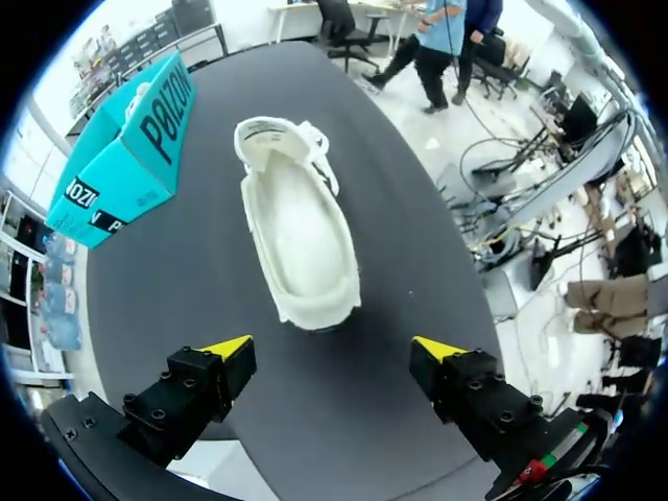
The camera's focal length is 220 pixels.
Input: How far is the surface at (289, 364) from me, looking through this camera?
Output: 22.9 centimeters.
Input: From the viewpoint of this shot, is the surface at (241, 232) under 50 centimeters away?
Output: Yes.
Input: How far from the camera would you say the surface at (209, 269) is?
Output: 25.6 centimeters.
